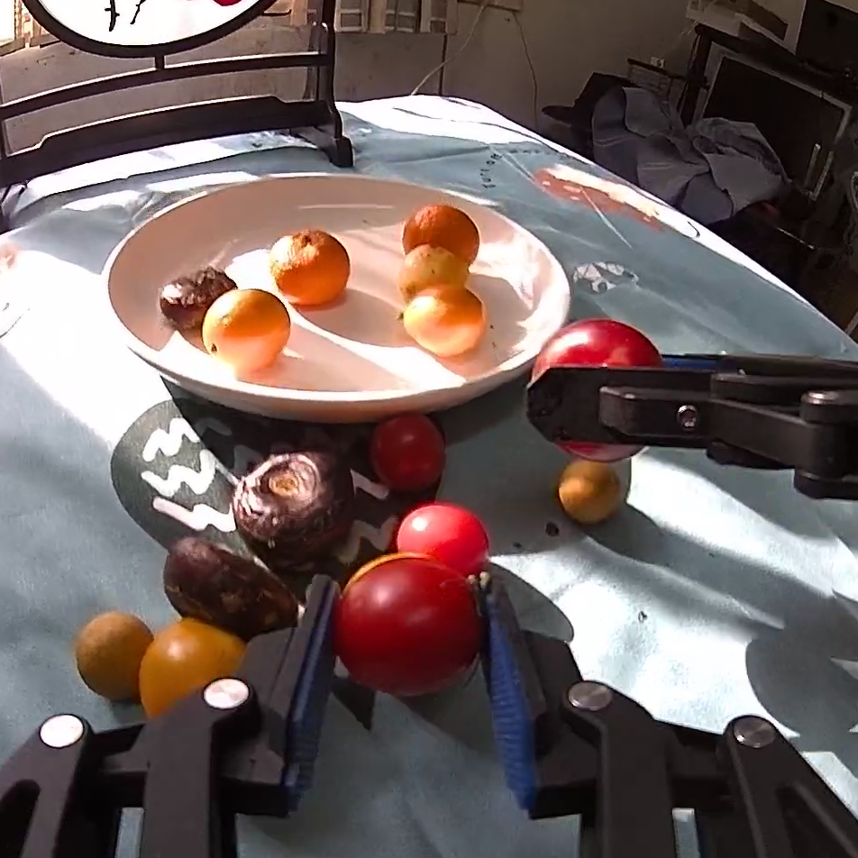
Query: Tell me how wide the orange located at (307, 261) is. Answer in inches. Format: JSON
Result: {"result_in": 1.6}
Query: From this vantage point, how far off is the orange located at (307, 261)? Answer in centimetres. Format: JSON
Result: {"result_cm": 27.0}
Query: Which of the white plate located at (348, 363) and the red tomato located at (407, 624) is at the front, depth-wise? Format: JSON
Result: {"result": "red tomato"}
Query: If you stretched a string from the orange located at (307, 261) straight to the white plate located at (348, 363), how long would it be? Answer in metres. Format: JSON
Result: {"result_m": 0.061}
